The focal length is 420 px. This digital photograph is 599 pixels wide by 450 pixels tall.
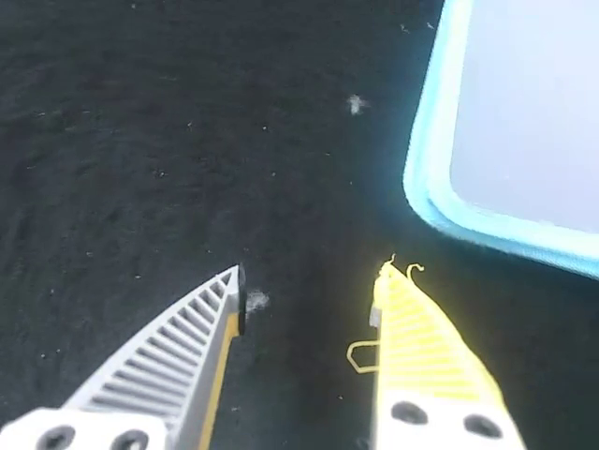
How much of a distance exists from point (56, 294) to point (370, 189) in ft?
0.481

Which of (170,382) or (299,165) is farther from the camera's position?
(299,165)

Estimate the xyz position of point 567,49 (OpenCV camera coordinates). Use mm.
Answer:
(158, -96, 241)

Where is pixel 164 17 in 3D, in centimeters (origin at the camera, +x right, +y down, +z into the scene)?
(-6.9, -11.2, 23.8)

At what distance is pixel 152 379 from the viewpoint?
0.085 metres

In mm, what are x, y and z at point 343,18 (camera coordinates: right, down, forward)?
(31, -114, 244)

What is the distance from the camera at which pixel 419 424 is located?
0.077m

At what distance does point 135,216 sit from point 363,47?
0.498 ft

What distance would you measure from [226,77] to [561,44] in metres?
0.191

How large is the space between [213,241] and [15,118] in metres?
0.118

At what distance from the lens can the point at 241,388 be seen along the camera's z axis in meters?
0.170

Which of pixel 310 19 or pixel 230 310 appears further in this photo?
pixel 310 19

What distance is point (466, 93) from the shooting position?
227 millimetres

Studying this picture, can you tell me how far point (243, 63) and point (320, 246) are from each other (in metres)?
0.109

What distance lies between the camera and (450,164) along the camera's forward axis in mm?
210

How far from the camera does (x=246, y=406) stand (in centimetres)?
16.8

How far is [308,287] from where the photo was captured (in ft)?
0.613

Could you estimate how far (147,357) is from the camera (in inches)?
3.59

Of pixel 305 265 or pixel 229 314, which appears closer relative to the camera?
pixel 229 314

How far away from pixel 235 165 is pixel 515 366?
5.99 inches

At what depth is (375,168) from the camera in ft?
0.687
